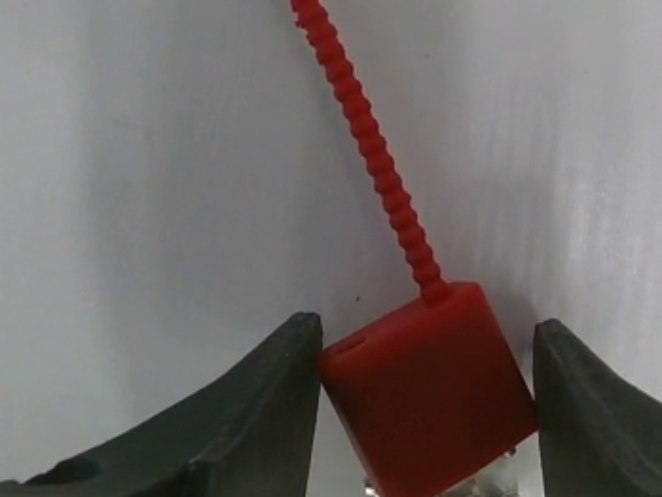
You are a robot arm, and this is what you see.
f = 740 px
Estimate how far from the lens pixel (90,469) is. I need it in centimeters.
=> ~8.2 centimeters.
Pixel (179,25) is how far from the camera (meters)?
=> ~0.147 meters.
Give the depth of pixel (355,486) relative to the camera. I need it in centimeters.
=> ~15.5 centimeters.
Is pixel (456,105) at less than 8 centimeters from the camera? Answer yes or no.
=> No.
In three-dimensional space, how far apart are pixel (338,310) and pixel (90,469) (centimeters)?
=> ~7.5 centimeters.
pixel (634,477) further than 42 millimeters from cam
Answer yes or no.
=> Yes.
